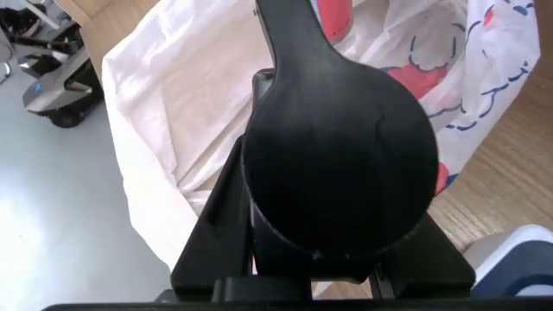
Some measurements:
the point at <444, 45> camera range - 24 centimetres
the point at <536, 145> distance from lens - 19 centimetres
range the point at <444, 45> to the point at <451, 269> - 23 centimetres
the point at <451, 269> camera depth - 7 centimetres
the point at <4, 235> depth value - 134 centimetres
